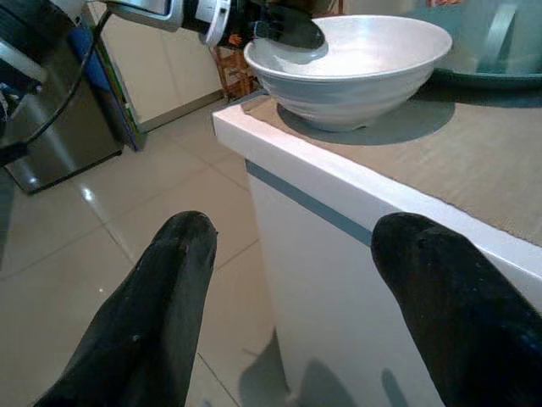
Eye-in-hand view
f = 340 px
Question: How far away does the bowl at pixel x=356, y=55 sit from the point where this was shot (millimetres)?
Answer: 334 mm

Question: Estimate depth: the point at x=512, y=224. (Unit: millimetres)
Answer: 195 mm

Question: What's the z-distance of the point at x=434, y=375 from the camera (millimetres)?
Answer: 75 mm

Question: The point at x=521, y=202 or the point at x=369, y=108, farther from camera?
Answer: The point at x=369, y=108

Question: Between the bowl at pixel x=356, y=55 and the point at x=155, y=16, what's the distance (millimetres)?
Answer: 186 mm

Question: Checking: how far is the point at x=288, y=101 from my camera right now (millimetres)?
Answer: 268 mm

